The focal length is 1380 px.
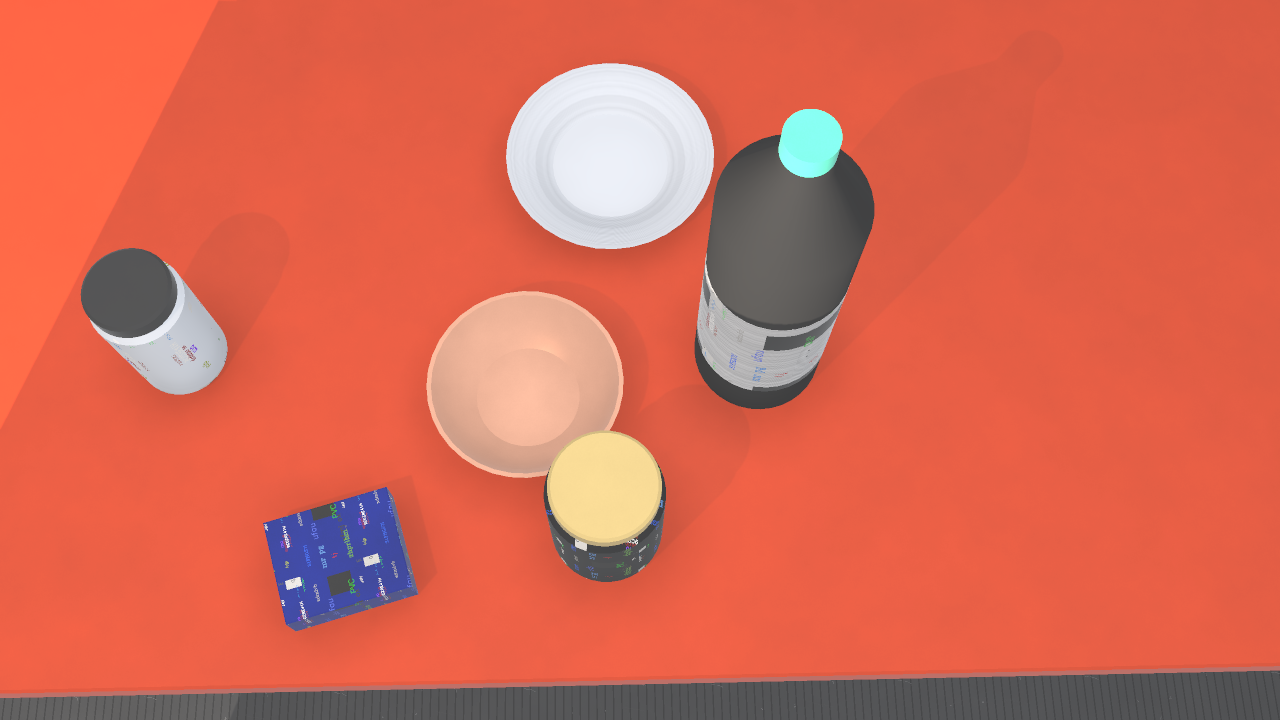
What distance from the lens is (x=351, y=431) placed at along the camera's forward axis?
3.127ft

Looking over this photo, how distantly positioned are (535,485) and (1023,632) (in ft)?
1.111

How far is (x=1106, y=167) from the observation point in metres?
1.026

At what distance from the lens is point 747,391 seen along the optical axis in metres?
0.928

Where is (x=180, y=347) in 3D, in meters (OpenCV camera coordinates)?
(-0.296, -0.008, 0.891)

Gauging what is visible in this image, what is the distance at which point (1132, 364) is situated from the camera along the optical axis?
3.196 feet

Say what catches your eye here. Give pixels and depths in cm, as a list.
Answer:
- box (340,559): 89.3 cm
- bottle (779,261): 73.5 cm

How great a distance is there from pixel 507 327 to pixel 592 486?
186 mm

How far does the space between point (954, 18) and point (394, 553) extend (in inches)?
23.02

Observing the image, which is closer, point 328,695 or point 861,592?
point 861,592

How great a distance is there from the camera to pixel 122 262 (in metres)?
0.858

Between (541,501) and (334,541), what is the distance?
13.9 centimetres

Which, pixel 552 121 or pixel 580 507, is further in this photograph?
pixel 552 121

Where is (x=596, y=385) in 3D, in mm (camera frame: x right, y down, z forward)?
(-30, 18, 951)

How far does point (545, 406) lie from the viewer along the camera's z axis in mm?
956

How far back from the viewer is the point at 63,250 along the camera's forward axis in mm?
996

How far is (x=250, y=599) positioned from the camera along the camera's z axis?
0.914 metres

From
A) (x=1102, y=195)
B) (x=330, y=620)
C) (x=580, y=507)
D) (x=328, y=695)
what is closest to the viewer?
(x=580, y=507)
